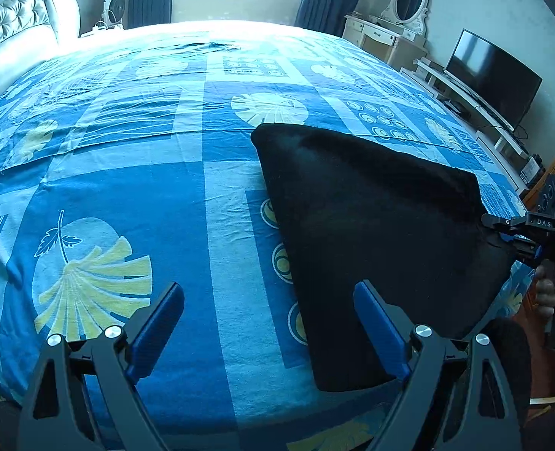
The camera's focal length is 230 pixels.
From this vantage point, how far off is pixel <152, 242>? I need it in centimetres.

The camera is 16.4 centimetres from pixel <152, 242>.

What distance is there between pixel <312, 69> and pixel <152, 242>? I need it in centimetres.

I'd say 56.9 centimetres.

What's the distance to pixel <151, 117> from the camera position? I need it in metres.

0.263 metres or so.

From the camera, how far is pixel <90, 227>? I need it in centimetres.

15.7 centimetres, roughly.

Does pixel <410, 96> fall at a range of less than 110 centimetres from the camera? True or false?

true

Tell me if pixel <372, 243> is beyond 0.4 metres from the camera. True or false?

false

